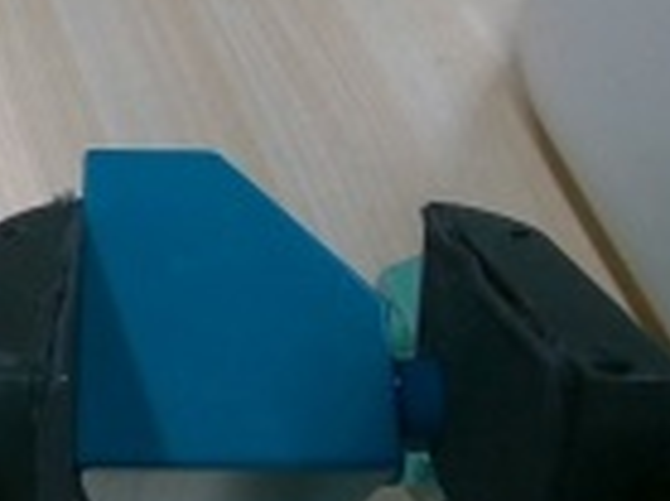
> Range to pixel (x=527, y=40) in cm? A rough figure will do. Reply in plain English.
Approximately 20 centimetres.
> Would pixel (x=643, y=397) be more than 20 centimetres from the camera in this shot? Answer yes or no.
no
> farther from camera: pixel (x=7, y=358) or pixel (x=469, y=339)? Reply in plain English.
Pixel (x=469, y=339), it's more distant.
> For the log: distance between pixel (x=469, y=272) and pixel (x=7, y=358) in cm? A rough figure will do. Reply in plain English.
It's about 4 centimetres.
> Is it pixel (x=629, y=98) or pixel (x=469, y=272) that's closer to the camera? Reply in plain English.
pixel (x=469, y=272)
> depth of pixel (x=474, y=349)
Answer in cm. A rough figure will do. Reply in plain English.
9 centimetres from the camera.
